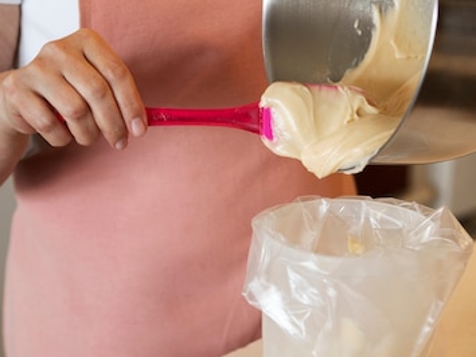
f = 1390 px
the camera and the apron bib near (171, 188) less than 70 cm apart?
no
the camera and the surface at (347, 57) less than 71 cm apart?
no
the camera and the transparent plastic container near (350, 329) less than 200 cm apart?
yes
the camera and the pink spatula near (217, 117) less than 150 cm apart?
yes
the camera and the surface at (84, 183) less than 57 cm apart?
no
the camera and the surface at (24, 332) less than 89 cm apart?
no
